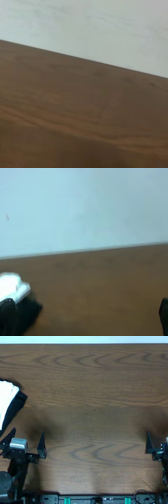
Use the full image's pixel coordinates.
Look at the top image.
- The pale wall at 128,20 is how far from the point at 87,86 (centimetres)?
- about 24.4 cm
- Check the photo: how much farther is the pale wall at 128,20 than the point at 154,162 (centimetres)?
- about 23.8 cm
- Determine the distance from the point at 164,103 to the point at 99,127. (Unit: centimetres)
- about 21.8 cm
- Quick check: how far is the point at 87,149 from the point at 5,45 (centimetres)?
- about 45.5 cm
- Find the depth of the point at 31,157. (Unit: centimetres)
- about 27.2 cm
